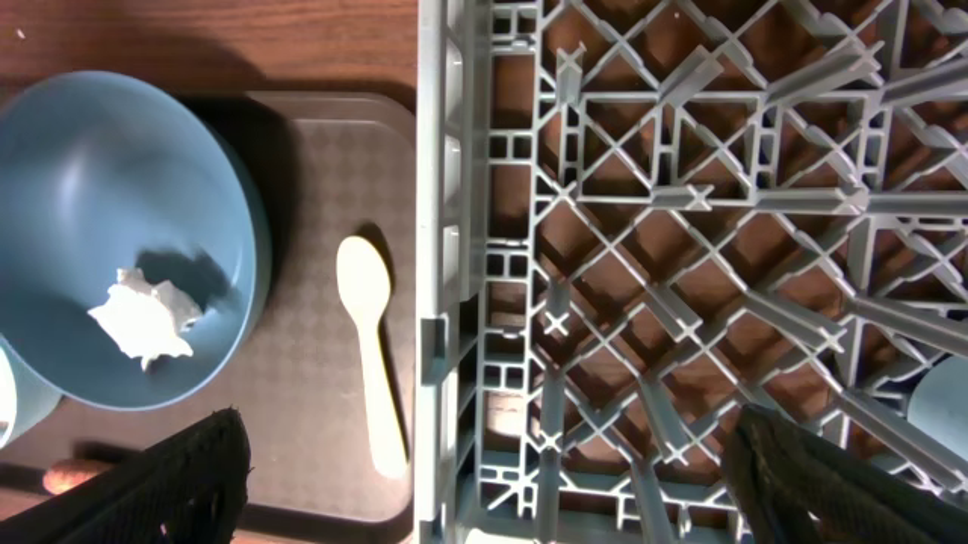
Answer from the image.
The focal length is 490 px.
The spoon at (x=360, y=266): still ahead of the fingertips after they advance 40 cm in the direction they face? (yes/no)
no
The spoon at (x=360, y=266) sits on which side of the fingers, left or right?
left
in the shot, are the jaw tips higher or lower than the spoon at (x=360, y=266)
lower
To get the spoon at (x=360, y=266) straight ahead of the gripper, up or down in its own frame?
down
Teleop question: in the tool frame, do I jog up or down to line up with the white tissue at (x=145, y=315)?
down
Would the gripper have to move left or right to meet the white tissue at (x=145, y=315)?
left
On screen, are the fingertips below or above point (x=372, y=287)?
below
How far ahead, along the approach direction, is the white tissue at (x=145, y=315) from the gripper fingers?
19.3 cm
